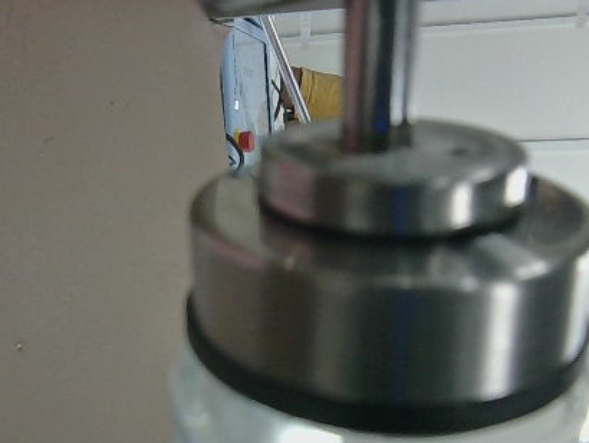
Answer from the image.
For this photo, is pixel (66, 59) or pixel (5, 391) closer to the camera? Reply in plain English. Of pixel (5, 391) and pixel (66, 59), the one nearer the lens is pixel (5, 391).
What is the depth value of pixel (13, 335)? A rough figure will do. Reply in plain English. The z-distance from the camera to pixel (13, 335) is 315 millimetres.
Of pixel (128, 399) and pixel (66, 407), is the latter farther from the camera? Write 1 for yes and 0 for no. 0
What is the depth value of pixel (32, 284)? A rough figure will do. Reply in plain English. Pixel (32, 284) has a depth from the camera of 331 millimetres.
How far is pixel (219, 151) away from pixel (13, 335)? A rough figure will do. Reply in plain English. Measured point to point, pixel (219, 151) and pixel (13, 335) are 332 millimetres apart.
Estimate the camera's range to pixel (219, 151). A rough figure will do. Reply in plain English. Measured from the camera, pixel (219, 151) is 618 millimetres away.
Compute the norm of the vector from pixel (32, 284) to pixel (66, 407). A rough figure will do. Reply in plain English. A straight line from pixel (32, 284) to pixel (66, 407) would be 75 millimetres long.
